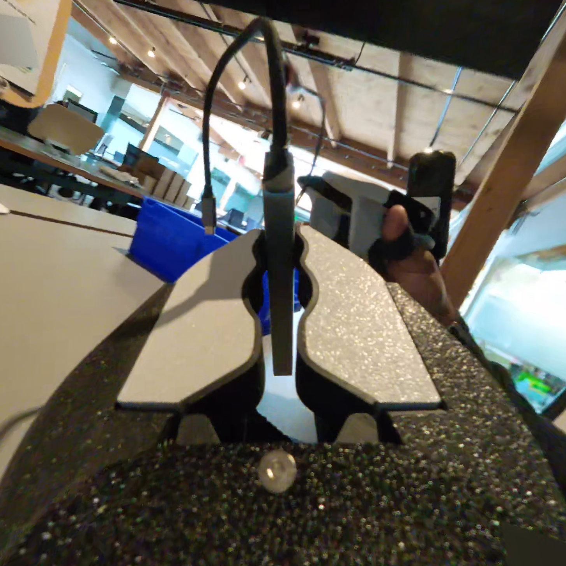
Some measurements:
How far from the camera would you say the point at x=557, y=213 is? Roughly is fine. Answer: Approx. 410cm.
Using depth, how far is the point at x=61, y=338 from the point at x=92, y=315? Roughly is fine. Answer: Approx. 6cm.
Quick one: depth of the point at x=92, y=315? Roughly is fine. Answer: Approx. 30cm.
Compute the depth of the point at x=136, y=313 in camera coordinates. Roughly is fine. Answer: Approx. 9cm.
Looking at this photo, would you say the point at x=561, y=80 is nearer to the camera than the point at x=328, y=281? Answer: No.
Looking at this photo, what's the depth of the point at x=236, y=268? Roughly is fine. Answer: Approx. 10cm.
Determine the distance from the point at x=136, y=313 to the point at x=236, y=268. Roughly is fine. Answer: Approx. 3cm.
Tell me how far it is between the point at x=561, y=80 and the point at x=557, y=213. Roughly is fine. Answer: Approx. 340cm.
